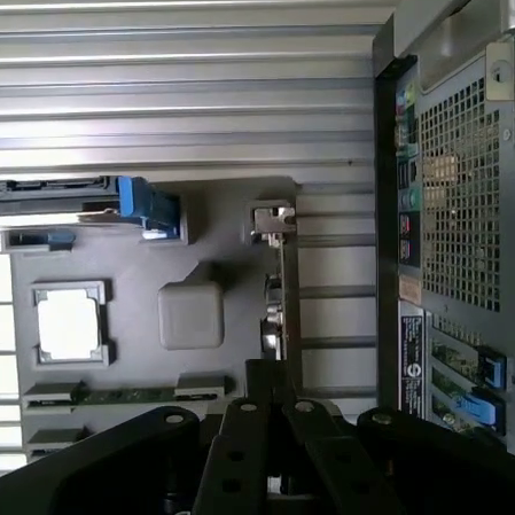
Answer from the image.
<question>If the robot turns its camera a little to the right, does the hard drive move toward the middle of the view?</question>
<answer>no</answer>
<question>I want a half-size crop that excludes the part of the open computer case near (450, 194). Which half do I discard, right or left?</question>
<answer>right</answer>
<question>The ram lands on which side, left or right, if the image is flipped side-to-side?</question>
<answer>right</answer>
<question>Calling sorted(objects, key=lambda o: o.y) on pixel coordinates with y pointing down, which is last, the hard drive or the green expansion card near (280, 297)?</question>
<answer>the green expansion card</answer>
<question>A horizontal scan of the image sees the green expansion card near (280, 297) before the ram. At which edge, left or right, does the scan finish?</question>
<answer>left</answer>
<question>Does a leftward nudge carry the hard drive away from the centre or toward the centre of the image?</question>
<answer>away from the centre</answer>
